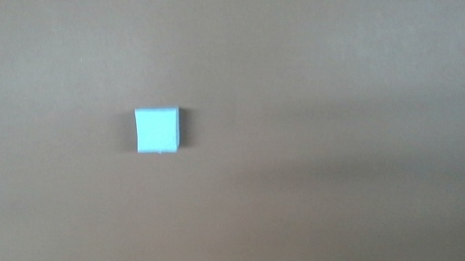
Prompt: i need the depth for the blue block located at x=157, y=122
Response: The blue block located at x=157, y=122 sits about 496 mm away.

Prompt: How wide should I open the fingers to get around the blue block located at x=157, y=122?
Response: Just about 59 mm.

